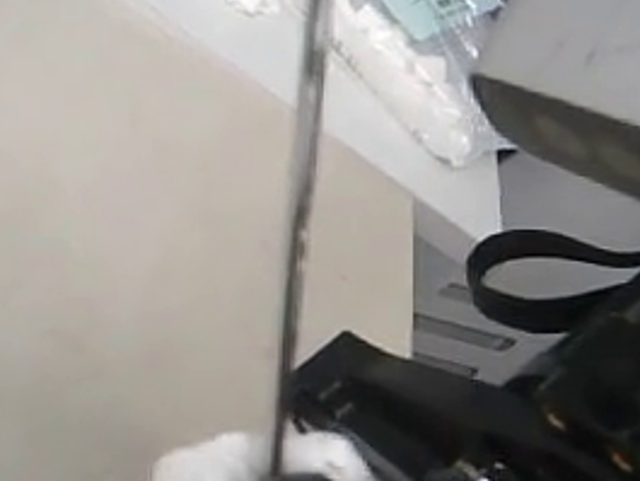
### Order point column 556, row 470 and point column 247, row 291 by distance to the camera: which is closest?
Point column 556, row 470 is in front.

### Depth to point column 66, row 100, please.
That's 61.5cm.

### How far into the scene is point column 254, row 184, counting from the camera?
Point column 254, row 184 sits about 67.2cm away.

### How far is point column 66, row 100 from point column 76, row 114?
1.0cm

### In this picture, how far from the camera is point column 262, row 233?
It's 63.8cm away.

